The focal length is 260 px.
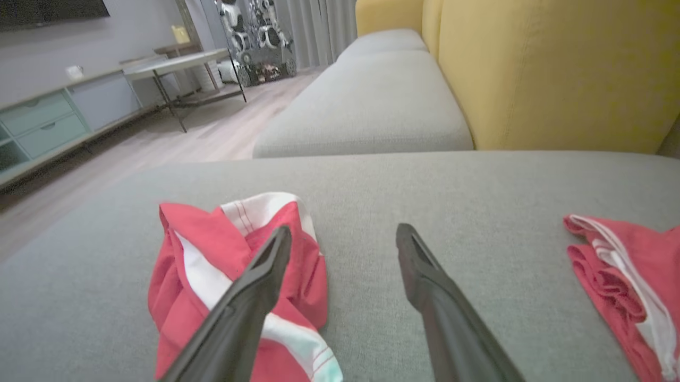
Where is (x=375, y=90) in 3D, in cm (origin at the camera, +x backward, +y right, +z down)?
(-79.6, 10.7, -37.2)

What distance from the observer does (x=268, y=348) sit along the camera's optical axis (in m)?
0.162

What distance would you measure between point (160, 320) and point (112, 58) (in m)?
3.261

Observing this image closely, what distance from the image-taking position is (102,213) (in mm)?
437

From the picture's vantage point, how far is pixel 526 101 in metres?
0.456

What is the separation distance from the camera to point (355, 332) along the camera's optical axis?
21.1 cm

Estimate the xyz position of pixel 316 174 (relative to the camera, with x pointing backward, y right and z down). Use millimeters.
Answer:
(-416, -37, -59)

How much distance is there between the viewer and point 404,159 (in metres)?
0.421

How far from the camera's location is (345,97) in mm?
774

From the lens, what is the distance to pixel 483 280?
226 millimetres

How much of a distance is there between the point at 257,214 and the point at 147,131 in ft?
8.712

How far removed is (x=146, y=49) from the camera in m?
2.644

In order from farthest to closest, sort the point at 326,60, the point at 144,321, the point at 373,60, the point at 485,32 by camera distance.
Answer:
the point at 326,60
the point at 373,60
the point at 485,32
the point at 144,321

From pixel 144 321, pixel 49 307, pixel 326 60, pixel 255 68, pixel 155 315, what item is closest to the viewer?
pixel 155 315

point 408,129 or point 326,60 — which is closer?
point 408,129

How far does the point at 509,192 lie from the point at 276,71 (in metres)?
3.414

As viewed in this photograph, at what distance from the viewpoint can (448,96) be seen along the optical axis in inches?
29.35

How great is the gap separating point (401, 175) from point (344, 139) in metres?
0.288

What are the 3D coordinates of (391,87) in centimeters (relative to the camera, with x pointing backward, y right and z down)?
(-80.6, 15.9, -38.7)

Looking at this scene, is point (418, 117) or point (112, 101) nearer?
point (418, 117)

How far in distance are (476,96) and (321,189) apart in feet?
1.584

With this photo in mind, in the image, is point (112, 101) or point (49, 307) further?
point (112, 101)

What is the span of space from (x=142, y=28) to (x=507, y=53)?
3.542m
